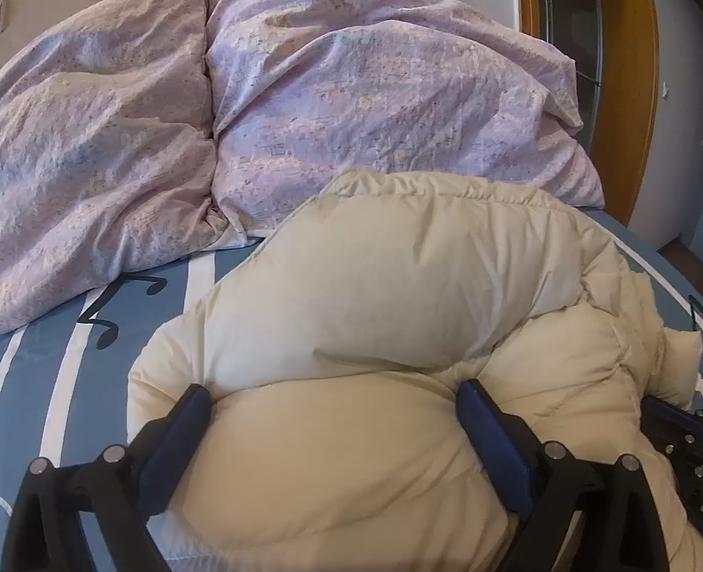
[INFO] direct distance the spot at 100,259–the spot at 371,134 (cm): 29.2
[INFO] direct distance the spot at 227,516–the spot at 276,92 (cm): 31.9
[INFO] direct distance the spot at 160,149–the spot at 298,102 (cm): 14.2
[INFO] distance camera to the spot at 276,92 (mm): 256
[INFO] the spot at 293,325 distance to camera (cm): 9.9
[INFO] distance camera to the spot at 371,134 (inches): 10.6
